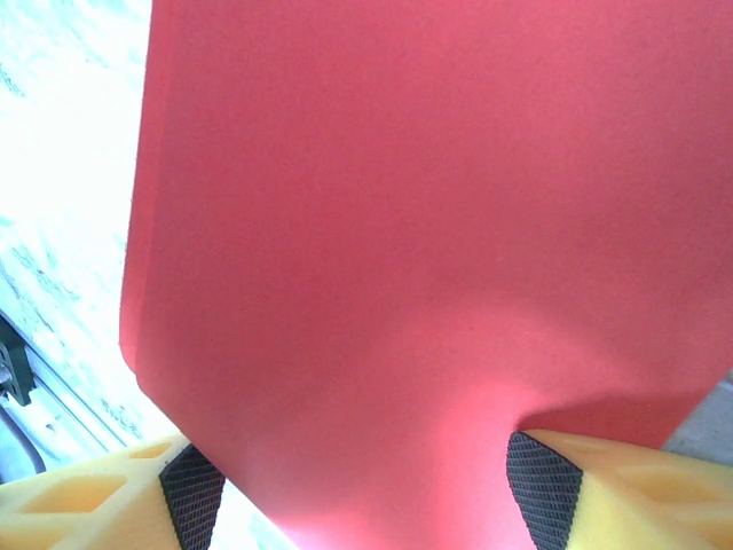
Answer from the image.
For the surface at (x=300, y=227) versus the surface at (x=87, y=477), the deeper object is the surface at (x=300, y=227).
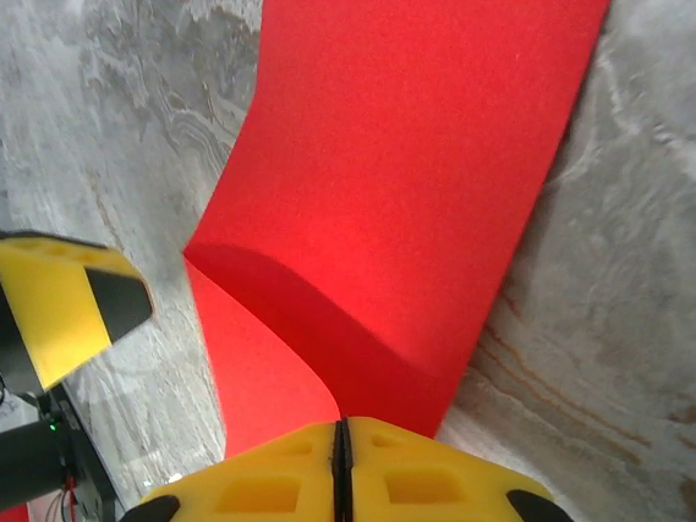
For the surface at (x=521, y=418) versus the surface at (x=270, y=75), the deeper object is the surface at (x=270, y=75).
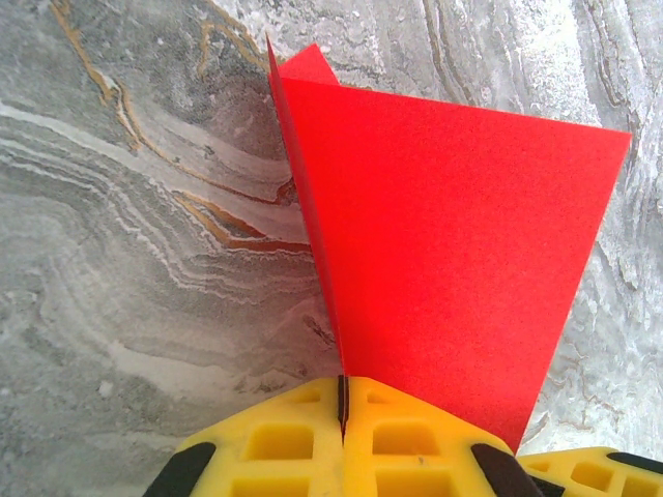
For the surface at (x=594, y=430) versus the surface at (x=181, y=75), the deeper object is the surface at (x=594, y=430).
